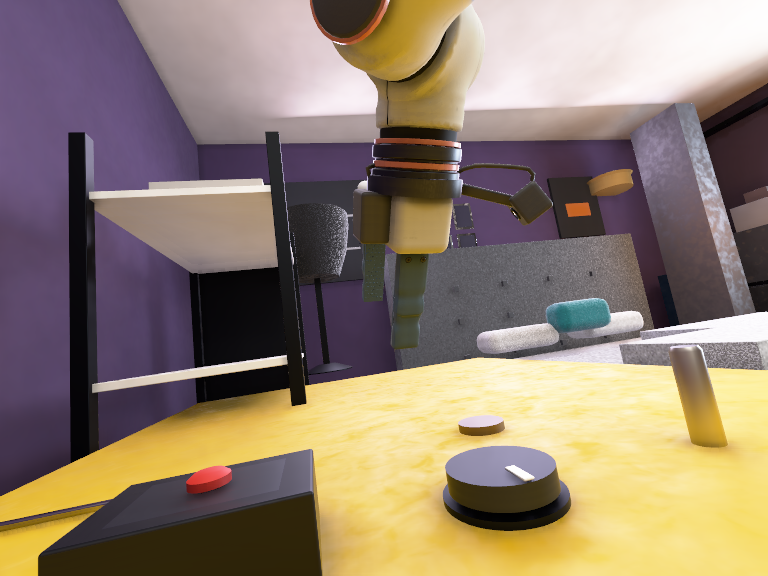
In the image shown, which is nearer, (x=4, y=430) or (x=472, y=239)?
(x=4, y=430)

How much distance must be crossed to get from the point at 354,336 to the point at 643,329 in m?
2.351

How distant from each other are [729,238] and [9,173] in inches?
154.65

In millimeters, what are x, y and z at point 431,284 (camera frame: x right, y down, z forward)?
(346, -25, 2545)

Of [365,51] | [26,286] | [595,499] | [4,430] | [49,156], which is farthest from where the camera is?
[49,156]

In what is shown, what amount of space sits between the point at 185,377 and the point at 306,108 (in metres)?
2.271

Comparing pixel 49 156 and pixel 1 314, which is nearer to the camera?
pixel 1 314

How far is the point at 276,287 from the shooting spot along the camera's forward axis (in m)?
1.740

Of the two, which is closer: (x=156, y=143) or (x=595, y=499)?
(x=595, y=499)

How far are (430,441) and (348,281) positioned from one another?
2.428 metres

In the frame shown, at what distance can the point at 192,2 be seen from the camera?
167.7cm

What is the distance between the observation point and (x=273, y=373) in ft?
5.473

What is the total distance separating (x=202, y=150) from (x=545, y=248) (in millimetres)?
2829

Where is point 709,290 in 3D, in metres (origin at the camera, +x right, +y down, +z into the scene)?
(2.452, 0.019, 2.633)

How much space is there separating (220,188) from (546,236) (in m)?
3.059

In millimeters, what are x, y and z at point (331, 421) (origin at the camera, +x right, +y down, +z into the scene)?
(-92, 233, 611)

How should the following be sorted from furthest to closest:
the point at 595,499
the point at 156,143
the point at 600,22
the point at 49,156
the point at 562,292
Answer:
the point at 562,292 > the point at 600,22 > the point at 156,143 > the point at 49,156 > the point at 595,499

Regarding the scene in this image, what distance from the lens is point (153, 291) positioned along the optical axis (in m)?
1.673

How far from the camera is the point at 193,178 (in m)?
2.552

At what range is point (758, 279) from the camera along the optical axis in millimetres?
2691

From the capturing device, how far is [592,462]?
0.979ft

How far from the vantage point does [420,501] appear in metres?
0.272

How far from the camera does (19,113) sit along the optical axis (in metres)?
0.950
